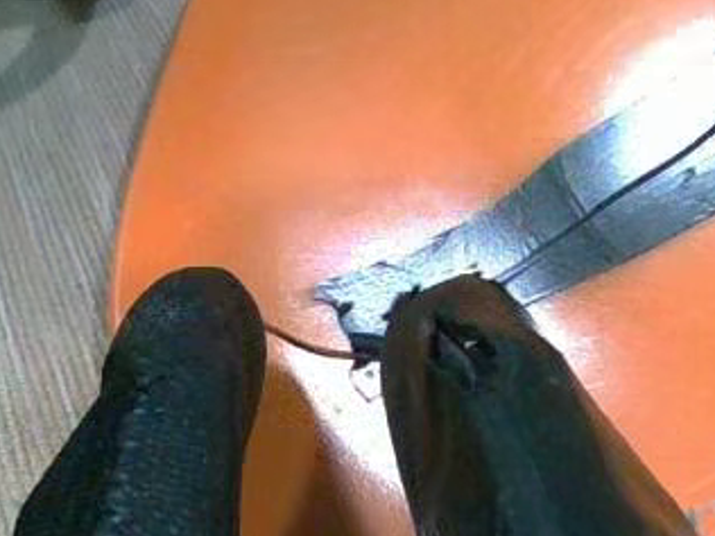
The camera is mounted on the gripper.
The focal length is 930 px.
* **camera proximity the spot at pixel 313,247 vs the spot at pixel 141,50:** The spot at pixel 313,247
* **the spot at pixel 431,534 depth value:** 80 mm
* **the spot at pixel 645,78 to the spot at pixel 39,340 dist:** 86 mm
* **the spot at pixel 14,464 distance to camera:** 108 mm
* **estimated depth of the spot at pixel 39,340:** 119 mm
